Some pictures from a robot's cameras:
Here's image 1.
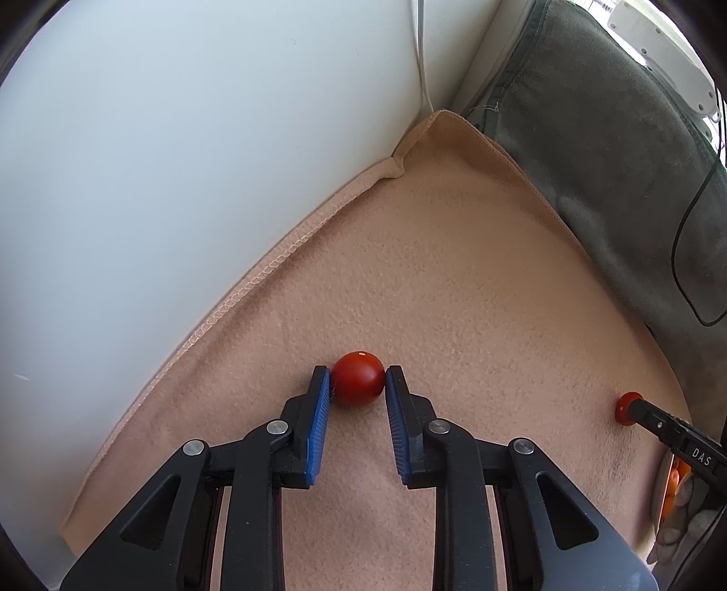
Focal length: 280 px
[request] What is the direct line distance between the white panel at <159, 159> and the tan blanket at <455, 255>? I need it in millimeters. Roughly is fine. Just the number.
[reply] 163
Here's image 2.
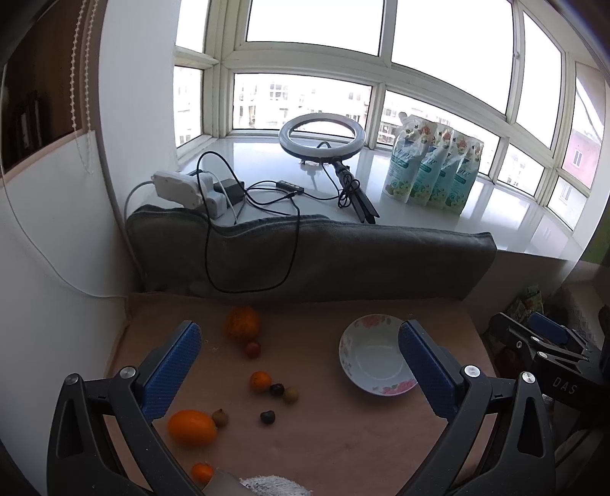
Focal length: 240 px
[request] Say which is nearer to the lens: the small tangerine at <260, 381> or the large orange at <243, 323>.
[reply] small tangerine
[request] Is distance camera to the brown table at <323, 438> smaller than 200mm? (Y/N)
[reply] N
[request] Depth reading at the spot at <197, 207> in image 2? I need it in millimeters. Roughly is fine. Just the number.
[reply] 373
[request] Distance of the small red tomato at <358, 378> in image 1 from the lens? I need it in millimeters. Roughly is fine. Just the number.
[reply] 107
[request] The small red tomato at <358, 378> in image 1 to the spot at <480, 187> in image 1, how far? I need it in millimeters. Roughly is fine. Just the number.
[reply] 181
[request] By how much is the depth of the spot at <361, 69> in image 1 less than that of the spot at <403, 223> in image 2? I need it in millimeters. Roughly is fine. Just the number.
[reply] 384
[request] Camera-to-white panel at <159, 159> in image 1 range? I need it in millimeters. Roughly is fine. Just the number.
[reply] 51
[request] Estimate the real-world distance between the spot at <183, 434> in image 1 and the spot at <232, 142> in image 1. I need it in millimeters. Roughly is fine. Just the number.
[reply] 120
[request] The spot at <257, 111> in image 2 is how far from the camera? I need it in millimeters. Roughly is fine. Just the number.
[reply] 940
